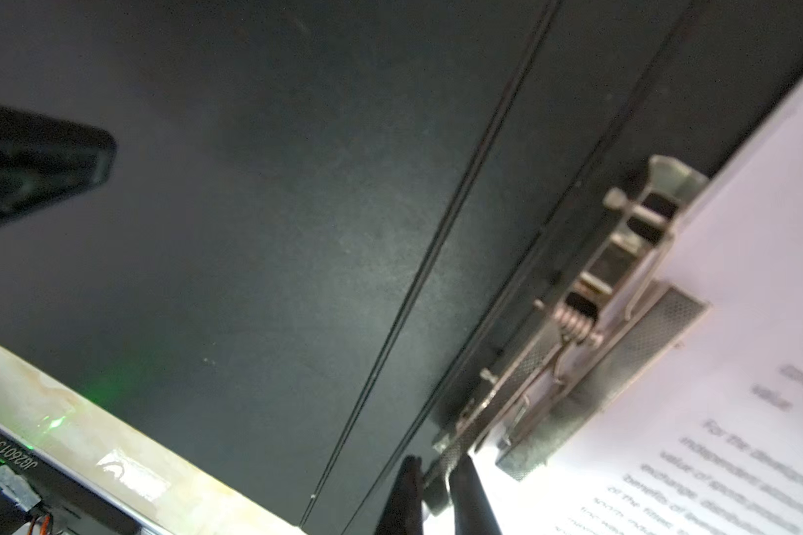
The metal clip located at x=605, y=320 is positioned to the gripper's right.
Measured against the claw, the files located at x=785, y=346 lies right.
